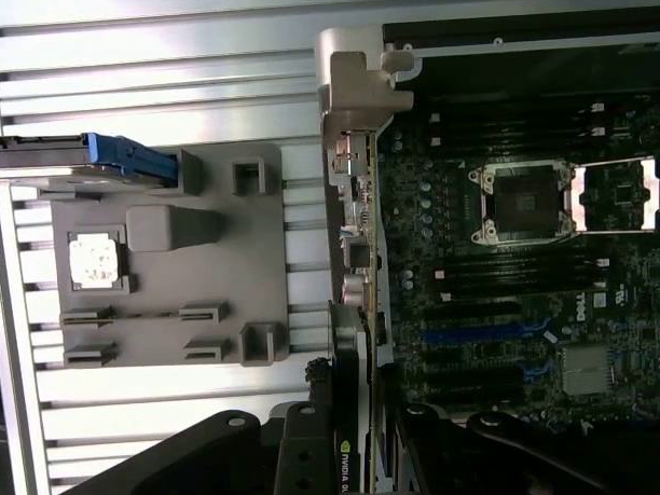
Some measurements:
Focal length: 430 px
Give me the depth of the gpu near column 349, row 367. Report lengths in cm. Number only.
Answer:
14.6
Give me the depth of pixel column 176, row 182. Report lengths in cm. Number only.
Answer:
36.4
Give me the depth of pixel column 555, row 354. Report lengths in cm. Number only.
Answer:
39.3
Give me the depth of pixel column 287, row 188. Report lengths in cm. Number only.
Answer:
40.4
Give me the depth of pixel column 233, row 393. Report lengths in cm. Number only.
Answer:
41.5
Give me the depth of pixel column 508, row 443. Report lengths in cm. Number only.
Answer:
9.3
